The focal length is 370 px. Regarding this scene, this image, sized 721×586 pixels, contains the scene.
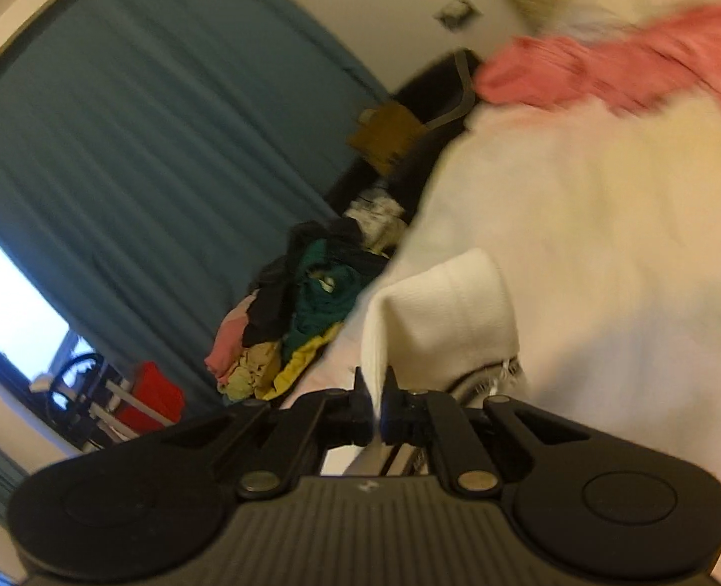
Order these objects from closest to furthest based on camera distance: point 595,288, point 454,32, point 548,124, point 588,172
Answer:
1. point 595,288
2. point 588,172
3. point 548,124
4. point 454,32

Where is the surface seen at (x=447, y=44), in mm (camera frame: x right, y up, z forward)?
(330, 967, 1191)

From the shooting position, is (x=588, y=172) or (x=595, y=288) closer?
(x=595, y=288)

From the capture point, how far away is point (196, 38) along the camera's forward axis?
1.255m

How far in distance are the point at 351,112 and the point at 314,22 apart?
1.668ft

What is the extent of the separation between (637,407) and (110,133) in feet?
5.781

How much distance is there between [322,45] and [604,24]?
1400mm

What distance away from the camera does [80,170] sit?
117.5cm

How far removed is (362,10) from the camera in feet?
4.130

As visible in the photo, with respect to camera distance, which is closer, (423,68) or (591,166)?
(591,166)

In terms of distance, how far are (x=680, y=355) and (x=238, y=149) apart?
5.162 ft

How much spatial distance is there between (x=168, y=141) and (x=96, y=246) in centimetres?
52.6

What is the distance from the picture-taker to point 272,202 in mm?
1495

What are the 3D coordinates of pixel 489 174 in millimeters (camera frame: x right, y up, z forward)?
(196, 182, 527)

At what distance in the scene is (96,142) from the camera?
1.181m

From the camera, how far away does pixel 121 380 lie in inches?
42.29

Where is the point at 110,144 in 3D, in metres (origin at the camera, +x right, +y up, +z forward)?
(-1.043, 0.614, 1.211)

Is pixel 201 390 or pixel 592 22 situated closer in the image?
pixel 592 22

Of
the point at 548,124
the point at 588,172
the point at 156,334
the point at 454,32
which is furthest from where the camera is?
the point at 156,334

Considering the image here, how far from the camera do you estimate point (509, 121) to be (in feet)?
1.862

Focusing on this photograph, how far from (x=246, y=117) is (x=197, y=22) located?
571mm

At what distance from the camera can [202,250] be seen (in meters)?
1.435

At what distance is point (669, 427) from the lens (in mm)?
181
